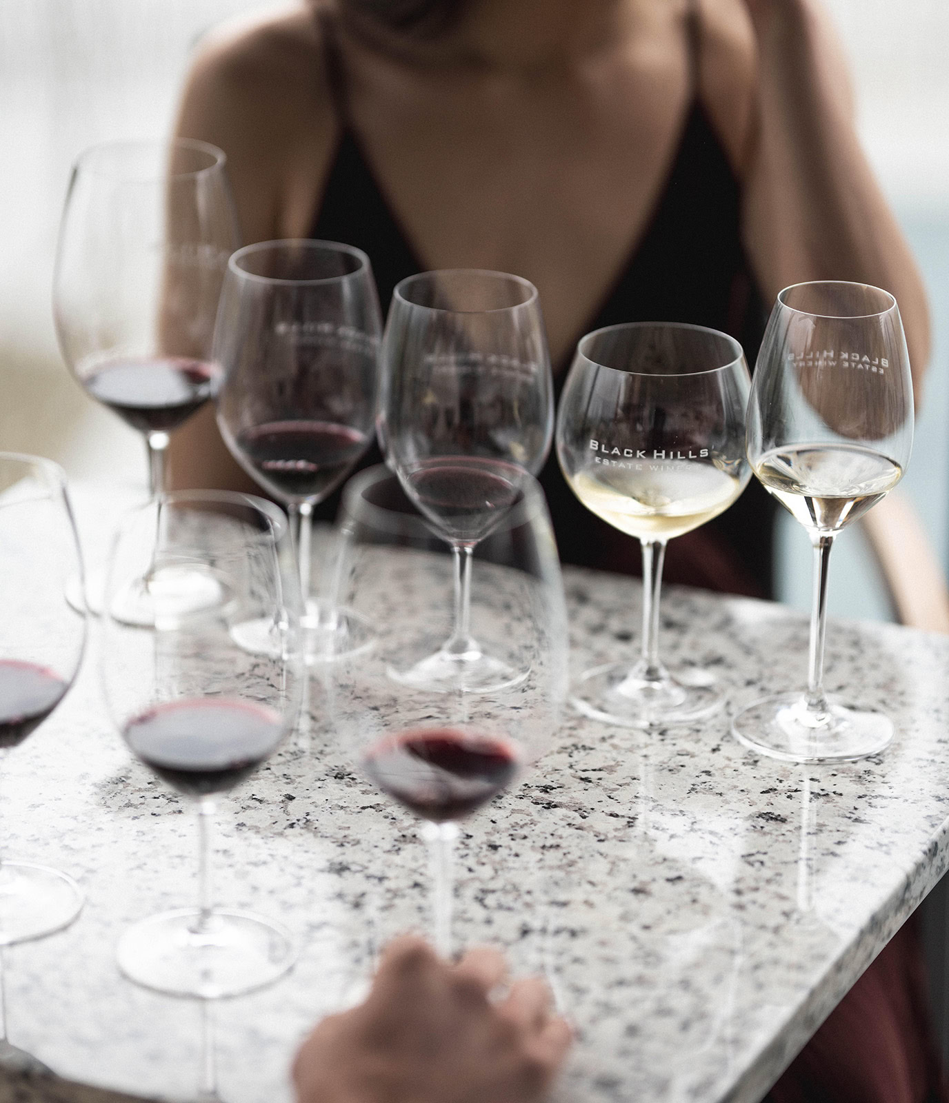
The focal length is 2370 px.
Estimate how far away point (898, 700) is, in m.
1.159
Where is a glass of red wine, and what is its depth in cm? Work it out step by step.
Position in the image: (203, 707)
Edges: (203, 994), (207, 491)
Span in pixels = √((207 − 203)² + (994 − 491)²) = 503 px
Actual span ≈ 20.1 cm
Distance = focal length × actual span / span in pixels = 2370 × 20.1 / 503 = 94.7 cm
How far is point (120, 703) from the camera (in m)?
0.945
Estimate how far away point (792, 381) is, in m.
1.081
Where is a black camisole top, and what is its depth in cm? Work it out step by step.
Position in the image: (641, 291)
Edges: (328, 22), (770, 595)
Span in pixels = √((770 − 328)² + (595 − 22)²) = 724 px
Actual span ≈ 48.9 cm
Distance = focal length × actual span / span in pixels = 2370 × 48.9 / 724 = 160.1 cm
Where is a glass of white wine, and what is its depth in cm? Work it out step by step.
Position in the image: (827, 477)
Edges: (808, 761), (838, 281)
Span in pixels = √((838 − 808)² + (761 − 281)²) = 481 px
Actual span ≈ 22.1 cm
Distance = focal length × actual span / span in pixels = 2370 × 22.1 / 481 = 108.9 cm
